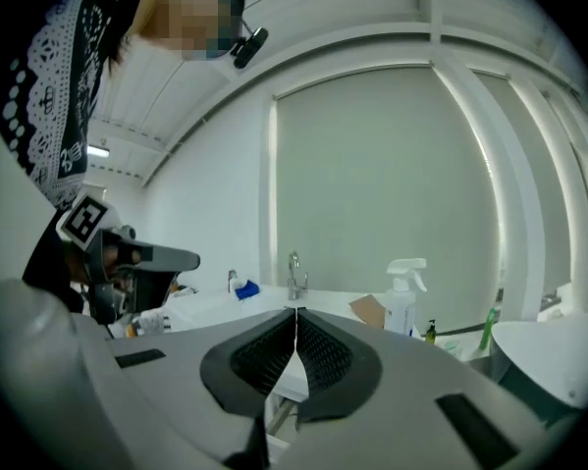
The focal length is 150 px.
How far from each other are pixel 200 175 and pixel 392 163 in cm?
171.7

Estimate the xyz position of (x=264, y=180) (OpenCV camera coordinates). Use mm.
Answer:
(-216, -402, 1028)

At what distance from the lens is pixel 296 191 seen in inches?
40.40

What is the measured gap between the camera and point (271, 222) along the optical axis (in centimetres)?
106.3

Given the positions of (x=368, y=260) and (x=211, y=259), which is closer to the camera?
(x=368, y=260)

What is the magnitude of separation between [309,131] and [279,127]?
1.100 ft

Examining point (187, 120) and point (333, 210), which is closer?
point (333, 210)

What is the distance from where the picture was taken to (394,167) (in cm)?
74.9

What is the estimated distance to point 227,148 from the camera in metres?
1.188

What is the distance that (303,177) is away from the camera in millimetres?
1009

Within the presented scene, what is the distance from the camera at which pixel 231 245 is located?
1029 millimetres

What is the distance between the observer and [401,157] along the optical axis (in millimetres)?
725

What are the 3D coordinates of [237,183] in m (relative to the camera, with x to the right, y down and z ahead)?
(-0.439, -0.393, 1.060)

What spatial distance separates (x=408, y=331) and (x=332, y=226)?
735 millimetres

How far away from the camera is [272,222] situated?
3.498 feet

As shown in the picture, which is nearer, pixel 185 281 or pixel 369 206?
pixel 369 206

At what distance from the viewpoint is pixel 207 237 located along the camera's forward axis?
1.177 meters

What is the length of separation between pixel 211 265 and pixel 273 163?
3.229ft

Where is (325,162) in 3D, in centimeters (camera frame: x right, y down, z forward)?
(21.6, -50.5, 94.5)

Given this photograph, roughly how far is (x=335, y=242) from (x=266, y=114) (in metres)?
1.258

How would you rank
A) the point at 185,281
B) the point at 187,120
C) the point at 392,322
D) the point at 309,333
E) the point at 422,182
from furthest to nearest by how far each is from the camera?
the point at 187,120
the point at 185,281
the point at 422,182
the point at 392,322
the point at 309,333

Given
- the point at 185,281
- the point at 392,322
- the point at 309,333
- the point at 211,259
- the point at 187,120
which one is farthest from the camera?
the point at 187,120

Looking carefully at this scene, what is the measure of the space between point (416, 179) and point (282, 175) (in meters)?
0.925
